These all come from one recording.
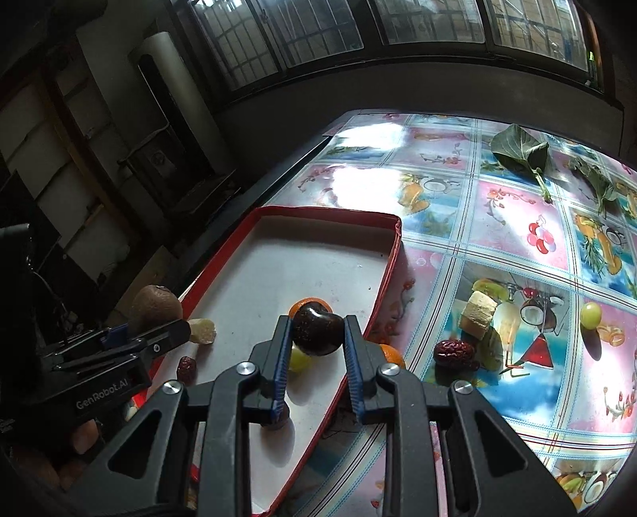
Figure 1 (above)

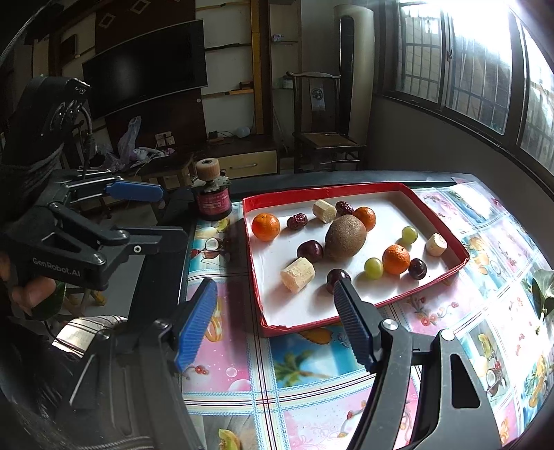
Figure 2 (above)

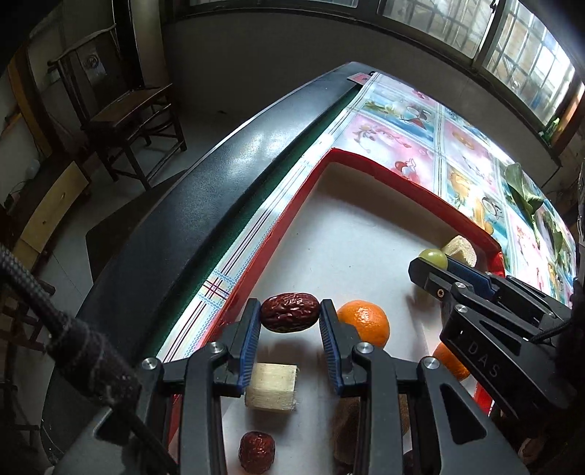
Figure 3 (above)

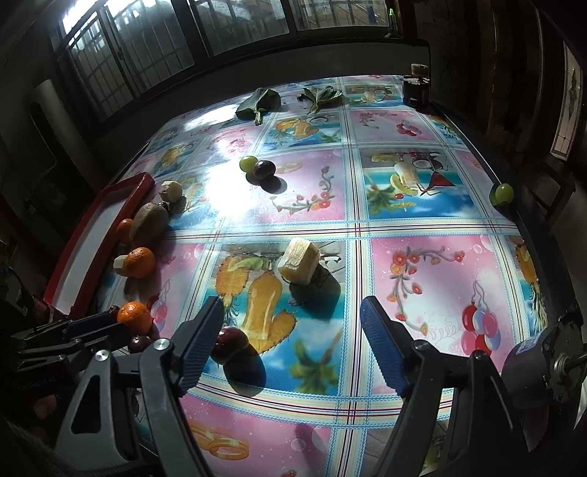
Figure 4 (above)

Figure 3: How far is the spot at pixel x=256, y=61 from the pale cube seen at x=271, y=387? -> ~1418 millimeters.
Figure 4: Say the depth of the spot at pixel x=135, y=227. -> ~226 millimeters.
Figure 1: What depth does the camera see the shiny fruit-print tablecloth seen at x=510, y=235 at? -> ~195 millimeters.
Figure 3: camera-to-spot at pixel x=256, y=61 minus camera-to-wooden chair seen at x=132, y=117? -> ~244 millimeters.
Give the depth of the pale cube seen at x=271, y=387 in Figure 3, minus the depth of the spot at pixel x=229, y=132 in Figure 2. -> -1771 millimeters.
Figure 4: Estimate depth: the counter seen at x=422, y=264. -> ~156 millimeters.
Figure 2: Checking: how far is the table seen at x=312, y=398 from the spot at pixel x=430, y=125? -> ~1660 millimeters.
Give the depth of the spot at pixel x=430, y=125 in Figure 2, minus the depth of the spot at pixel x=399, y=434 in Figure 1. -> 1019 millimeters.
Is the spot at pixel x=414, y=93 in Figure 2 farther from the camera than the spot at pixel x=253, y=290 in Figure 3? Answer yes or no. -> Yes.
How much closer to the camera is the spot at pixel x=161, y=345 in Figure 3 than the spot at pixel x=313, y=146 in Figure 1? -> 355 millimeters.
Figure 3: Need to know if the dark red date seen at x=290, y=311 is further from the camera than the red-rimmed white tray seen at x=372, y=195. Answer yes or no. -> No.
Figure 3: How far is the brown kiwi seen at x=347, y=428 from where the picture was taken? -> ~102 millimeters.
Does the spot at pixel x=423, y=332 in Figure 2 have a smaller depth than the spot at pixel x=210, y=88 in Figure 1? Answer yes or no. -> Yes.
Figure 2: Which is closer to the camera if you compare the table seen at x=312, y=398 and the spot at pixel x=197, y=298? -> The spot at pixel x=197, y=298.
